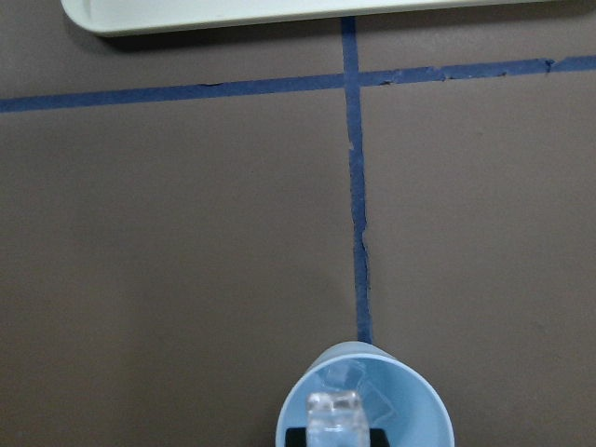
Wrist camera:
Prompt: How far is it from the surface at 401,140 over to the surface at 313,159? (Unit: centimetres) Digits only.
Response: 5.9

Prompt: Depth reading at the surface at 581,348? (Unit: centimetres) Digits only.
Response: 26.3

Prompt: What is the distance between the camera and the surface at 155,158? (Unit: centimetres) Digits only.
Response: 29.0

